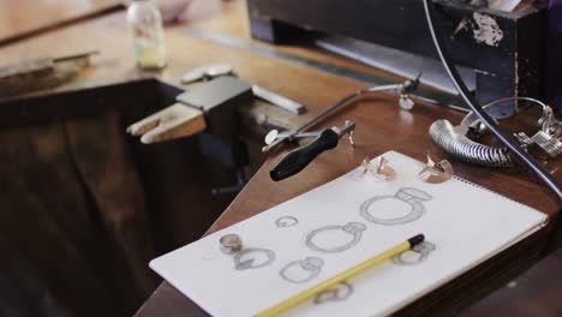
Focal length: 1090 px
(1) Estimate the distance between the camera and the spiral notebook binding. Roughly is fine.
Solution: About 1122 mm.
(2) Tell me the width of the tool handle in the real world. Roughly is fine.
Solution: About 19 mm.
